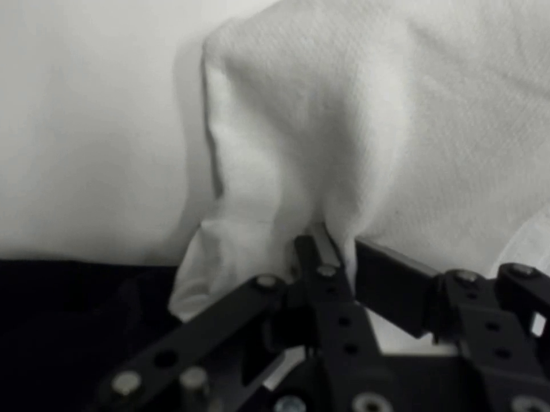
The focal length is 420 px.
### camera to the surface at [506, 214] distance pls
Round it. Reply in plain English.
The depth is 16 cm.

### camera to the surface at [12, 225] distance pls
Round it. Reply in plain English.
The depth is 18 cm.

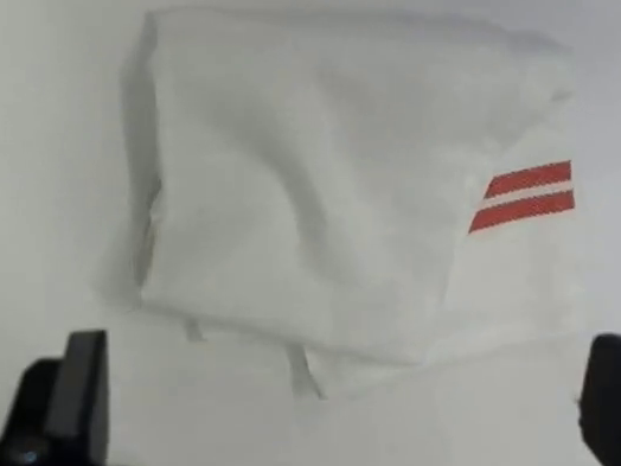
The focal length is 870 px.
### camera to the surface at [117, 452] distance pls
Round it. Reply in plain English.
The depth is 47 cm.

### camera to the surface at [445, 454] distance pls
Round it. Reply in plain English.
The depth is 49 cm.

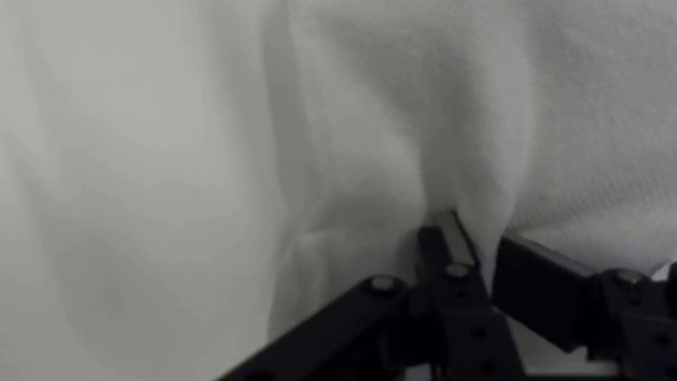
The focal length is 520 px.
### camera to the surface at [353, 335] distance pls
Round it. Reply in plain English.
The depth is 10 cm.

### camera to the surface at [600, 170] distance pls
Round it. Reply in plain English.
The depth is 14 cm.

